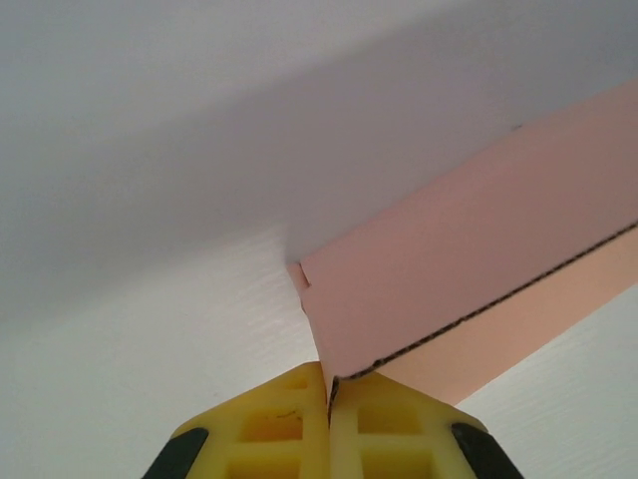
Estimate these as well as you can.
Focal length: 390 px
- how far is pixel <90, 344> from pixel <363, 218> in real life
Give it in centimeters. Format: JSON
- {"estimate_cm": 15.1}
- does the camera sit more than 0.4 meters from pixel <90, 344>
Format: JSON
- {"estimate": false}
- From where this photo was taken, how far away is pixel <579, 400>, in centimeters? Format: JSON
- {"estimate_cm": 22.4}
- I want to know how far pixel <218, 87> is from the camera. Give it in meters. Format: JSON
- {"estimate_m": 0.194}
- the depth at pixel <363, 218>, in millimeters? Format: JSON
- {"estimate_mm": 205}
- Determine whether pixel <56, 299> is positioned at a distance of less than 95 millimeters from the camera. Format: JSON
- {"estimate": false}
